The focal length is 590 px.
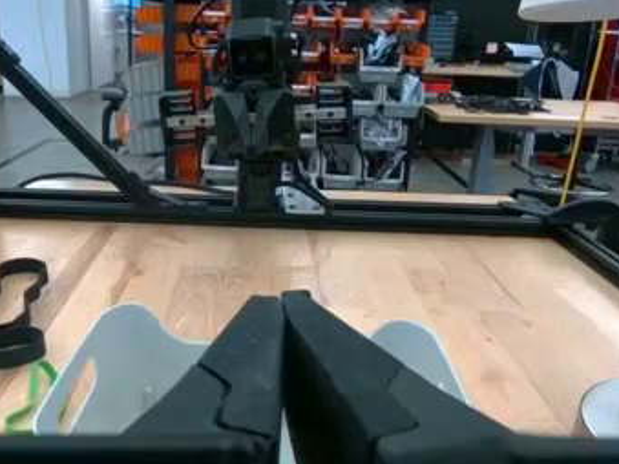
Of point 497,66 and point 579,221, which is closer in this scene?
point 579,221

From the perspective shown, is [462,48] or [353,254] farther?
[462,48]

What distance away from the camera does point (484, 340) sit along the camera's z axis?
1.669 ft

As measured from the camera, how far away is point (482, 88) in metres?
3.577

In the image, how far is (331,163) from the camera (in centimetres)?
235.6

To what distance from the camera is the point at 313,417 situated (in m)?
0.079

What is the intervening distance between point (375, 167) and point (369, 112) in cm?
26.3

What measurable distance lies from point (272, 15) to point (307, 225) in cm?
25.1

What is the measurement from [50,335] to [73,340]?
22 mm

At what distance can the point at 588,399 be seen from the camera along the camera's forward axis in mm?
388

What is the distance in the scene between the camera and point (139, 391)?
35.8 cm

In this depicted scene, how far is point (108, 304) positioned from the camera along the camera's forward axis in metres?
0.509

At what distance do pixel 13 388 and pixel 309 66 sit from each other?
192.9 cm

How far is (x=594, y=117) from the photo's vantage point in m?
2.370

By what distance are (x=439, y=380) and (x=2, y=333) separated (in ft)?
1.030

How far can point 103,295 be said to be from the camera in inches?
20.57

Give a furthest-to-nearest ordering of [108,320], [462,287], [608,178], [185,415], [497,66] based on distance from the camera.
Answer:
[608,178]
[497,66]
[462,287]
[108,320]
[185,415]

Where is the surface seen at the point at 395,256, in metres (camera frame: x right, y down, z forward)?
(0.091, 0.027, 0.670)

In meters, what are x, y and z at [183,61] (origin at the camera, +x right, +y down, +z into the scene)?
(-0.517, -0.698, 2.344)

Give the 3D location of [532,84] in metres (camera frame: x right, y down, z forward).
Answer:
(1.231, -0.829, 3.500)

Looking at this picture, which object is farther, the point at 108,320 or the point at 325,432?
the point at 108,320

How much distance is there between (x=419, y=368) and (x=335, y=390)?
0.294 m

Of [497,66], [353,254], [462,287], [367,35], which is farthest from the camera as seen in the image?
[497,66]
